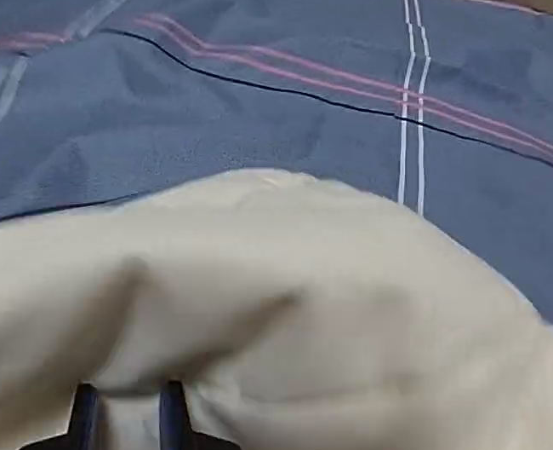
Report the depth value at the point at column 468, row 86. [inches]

16 inches

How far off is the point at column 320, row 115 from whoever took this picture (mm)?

353 millimetres

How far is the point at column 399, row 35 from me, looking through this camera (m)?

0.46 metres

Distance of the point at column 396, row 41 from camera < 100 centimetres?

yes

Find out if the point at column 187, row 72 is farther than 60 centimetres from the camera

no

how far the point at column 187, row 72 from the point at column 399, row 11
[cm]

27 centimetres

